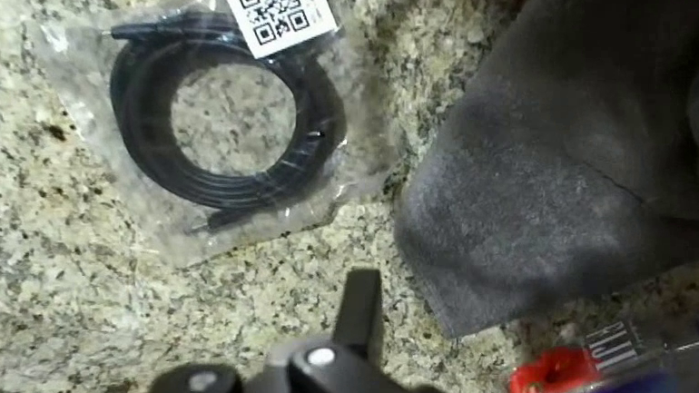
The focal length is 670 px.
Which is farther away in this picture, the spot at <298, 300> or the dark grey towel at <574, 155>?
The spot at <298, 300> is the more distant one.
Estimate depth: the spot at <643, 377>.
Depth: 45.5 cm.
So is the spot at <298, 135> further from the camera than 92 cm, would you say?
nope
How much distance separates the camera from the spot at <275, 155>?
Depth: 44.9 cm.
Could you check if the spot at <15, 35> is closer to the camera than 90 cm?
yep
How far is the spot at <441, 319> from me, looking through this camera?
Its depth is about 48.3 cm.
